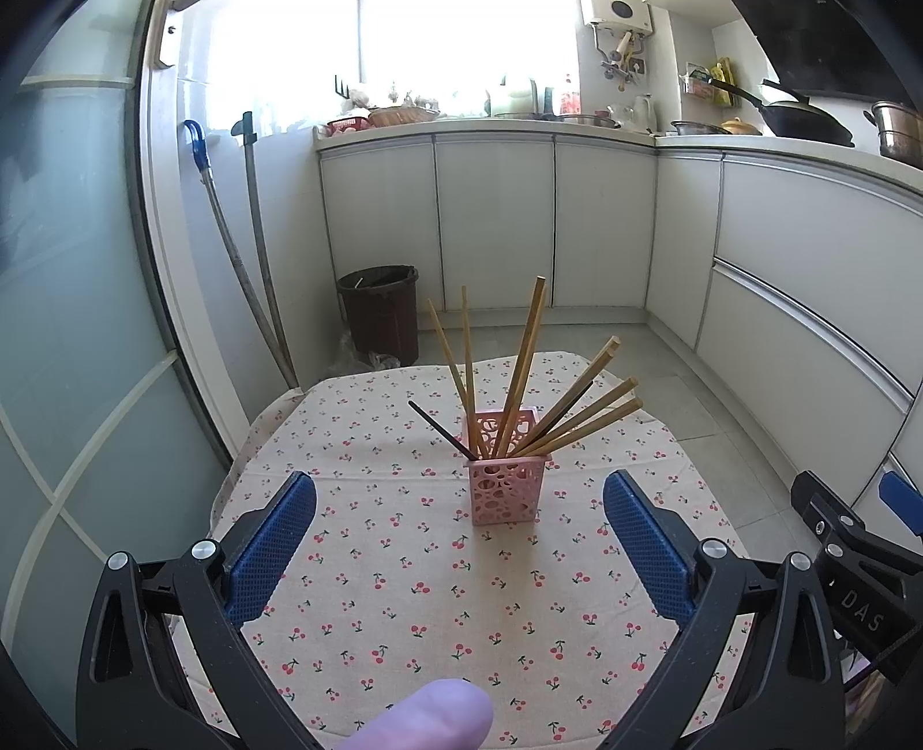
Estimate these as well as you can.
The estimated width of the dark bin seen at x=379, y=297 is 8.5 inches.
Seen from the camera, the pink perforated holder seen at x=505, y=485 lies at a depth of 12.4 inches.
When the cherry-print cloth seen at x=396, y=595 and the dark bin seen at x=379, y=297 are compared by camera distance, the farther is the dark bin.
